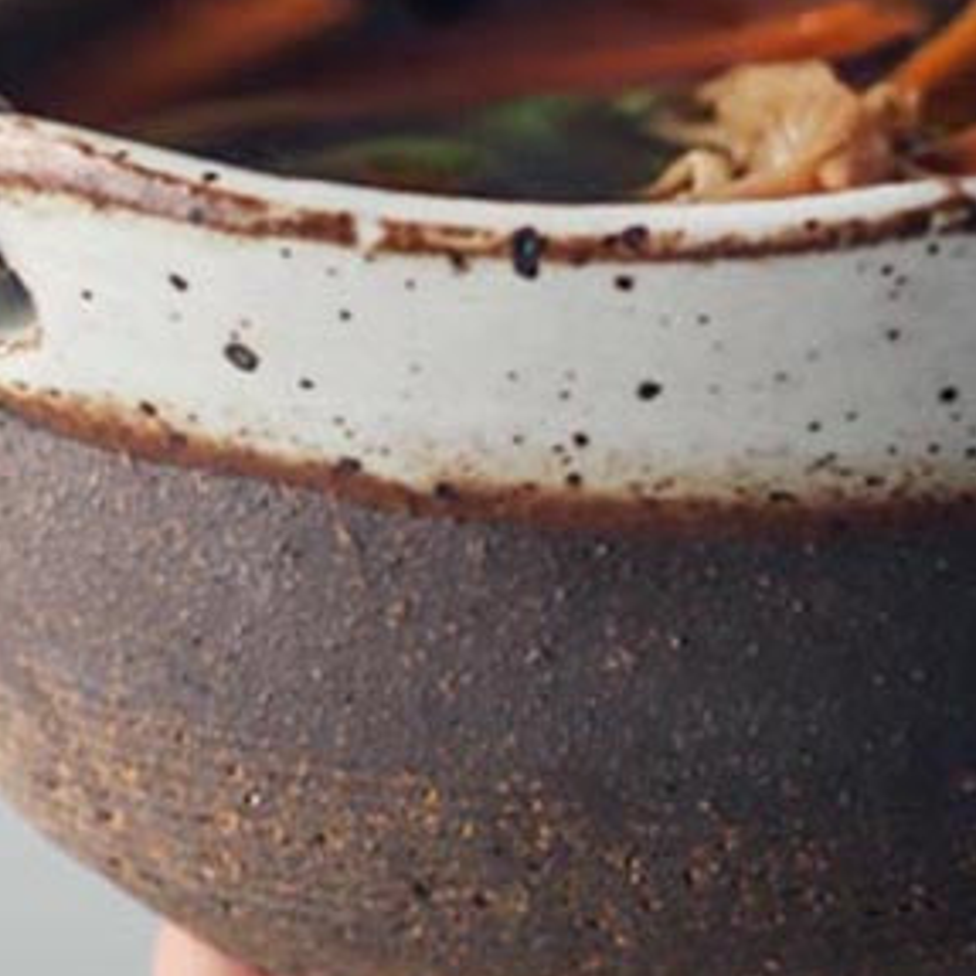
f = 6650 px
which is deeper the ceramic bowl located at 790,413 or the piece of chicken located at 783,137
the piece of chicken
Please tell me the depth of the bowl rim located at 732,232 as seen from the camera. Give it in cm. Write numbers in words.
thirty-nine centimetres
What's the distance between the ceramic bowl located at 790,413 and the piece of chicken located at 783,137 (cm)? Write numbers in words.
seven centimetres
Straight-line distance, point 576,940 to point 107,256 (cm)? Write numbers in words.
six centimetres
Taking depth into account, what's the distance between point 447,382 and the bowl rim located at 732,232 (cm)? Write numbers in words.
two centimetres
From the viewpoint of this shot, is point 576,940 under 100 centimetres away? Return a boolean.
true
